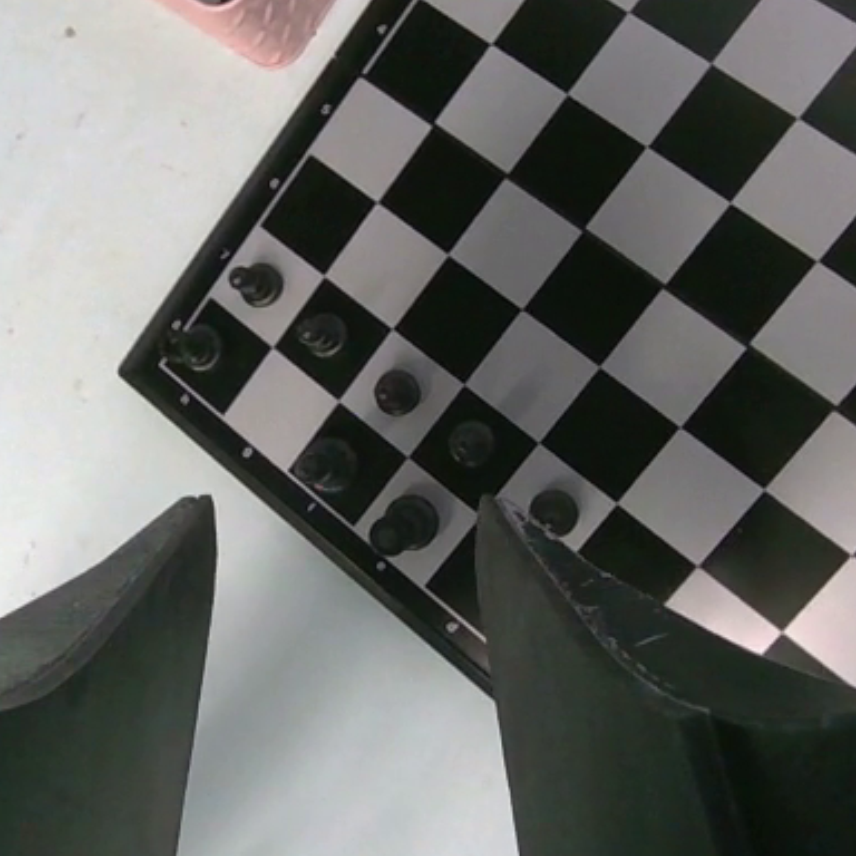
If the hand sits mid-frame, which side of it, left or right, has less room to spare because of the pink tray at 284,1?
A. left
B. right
A.
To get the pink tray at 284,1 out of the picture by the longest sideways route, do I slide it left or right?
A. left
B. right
B.
